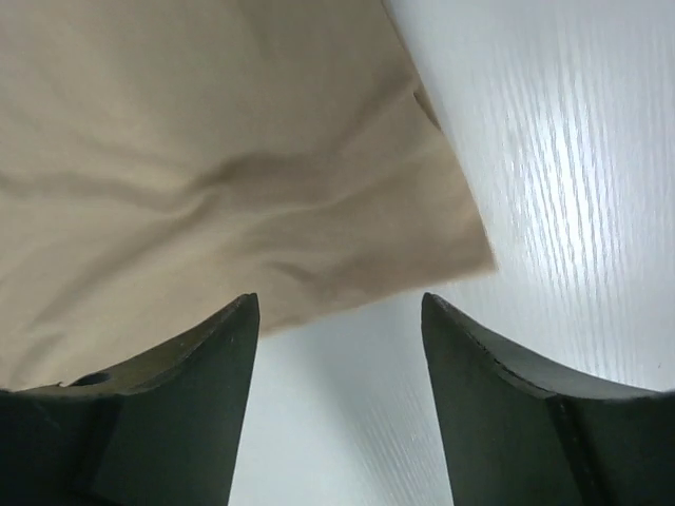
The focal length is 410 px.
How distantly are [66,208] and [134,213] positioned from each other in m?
0.06

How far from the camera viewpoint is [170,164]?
251 mm

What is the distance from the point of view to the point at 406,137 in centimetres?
21.4

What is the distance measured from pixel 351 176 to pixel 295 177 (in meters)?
0.03

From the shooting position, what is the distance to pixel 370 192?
23.0cm

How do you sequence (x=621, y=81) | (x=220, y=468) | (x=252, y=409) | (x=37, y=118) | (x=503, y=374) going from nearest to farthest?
(x=503, y=374) → (x=220, y=468) → (x=621, y=81) → (x=37, y=118) → (x=252, y=409)

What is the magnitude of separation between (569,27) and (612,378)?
0.19 meters

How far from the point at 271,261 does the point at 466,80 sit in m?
0.15

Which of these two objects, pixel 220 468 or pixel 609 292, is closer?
pixel 220 468

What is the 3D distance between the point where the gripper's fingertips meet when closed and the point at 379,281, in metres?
0.10

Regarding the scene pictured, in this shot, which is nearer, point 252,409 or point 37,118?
point 37,118

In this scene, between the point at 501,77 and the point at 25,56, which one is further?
the point at 25,56

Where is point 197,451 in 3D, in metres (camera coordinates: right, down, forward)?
(-0.032, 0.043, 0.088)

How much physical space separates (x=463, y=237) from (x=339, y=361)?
12.1 centimetres

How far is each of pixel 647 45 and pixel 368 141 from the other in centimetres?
12.9

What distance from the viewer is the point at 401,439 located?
0.30 metres

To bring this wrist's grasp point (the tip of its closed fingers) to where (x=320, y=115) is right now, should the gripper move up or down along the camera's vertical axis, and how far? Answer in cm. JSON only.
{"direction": "up", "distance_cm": 9.2}

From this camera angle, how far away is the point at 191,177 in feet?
0.82

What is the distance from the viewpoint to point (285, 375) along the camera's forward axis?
0.30 m

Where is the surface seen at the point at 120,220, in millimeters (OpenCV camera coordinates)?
(-151, -23, 276)

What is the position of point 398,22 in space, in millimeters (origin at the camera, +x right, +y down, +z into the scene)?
(26, -111, 194)

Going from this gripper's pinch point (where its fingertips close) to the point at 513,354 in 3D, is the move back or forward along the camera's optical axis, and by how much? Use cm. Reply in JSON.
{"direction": "back", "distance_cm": 6.1}

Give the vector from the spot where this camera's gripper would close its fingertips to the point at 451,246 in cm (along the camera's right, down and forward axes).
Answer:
(6.2, -2.2, 8.1)

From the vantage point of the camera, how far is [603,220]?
20.5 cm

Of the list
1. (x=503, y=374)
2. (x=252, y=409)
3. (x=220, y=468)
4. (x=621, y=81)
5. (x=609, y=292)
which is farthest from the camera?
(x=252, y=409)

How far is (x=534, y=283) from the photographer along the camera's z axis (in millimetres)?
227

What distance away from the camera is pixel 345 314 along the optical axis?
0.869 feet
